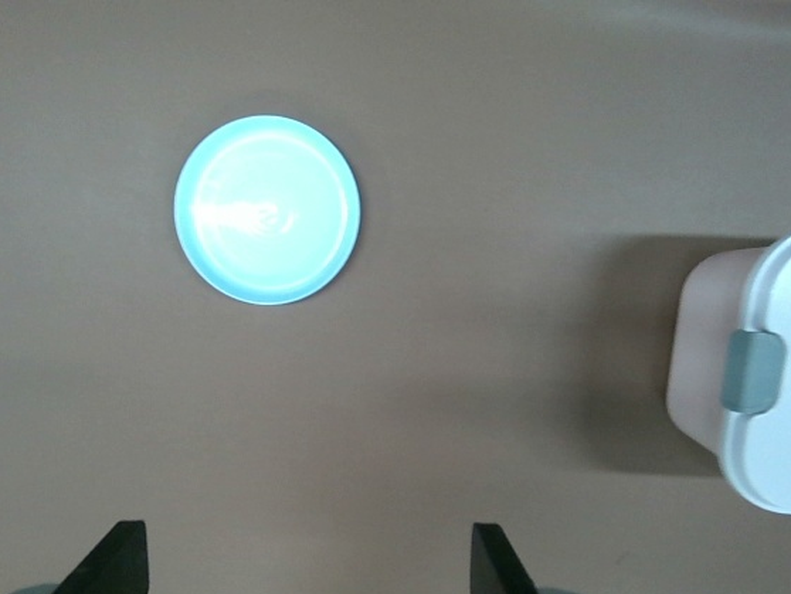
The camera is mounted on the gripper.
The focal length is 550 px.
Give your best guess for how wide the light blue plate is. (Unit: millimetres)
186 mm
